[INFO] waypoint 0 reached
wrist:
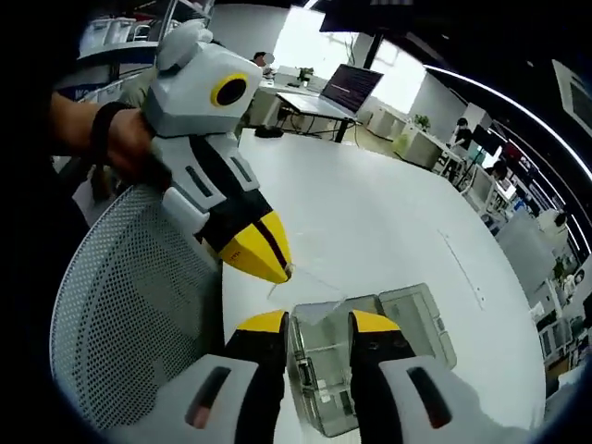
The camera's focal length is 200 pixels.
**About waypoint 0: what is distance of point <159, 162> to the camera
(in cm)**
8.6

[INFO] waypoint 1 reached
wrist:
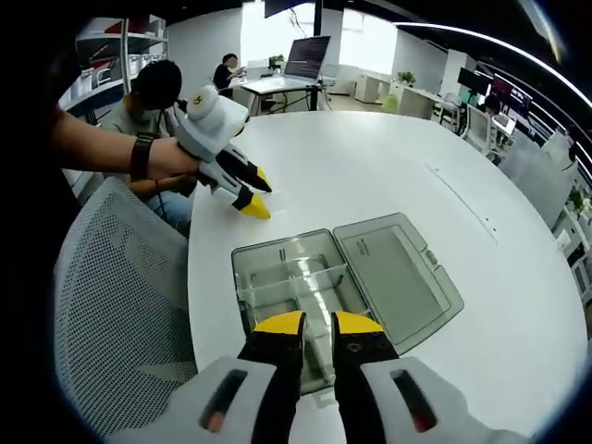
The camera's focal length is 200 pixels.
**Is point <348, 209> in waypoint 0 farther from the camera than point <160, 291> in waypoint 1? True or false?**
true

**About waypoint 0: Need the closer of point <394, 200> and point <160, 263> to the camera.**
point <160, 263>

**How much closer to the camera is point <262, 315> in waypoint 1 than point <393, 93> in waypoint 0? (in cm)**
364.0

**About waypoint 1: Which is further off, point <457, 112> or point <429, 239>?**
point <457, 112>

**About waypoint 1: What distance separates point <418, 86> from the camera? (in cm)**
388.6

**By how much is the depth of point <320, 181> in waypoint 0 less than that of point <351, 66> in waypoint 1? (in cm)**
298.5

